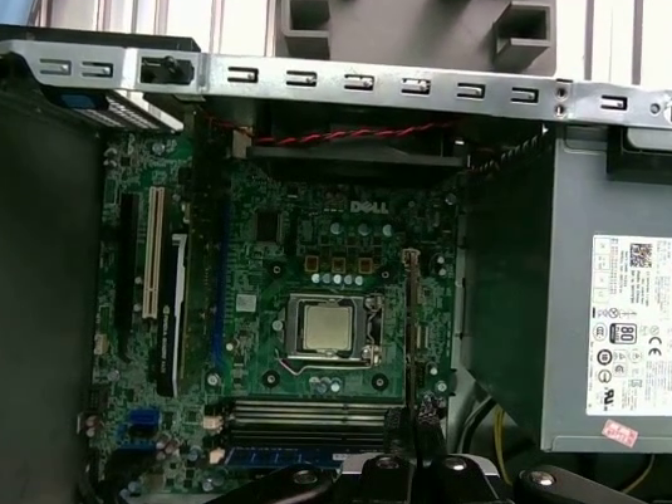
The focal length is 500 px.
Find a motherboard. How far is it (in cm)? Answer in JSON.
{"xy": [274, 312], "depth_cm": 34.1}
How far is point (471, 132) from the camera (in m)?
0.231
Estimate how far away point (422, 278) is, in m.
0.349
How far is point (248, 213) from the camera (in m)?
0.341
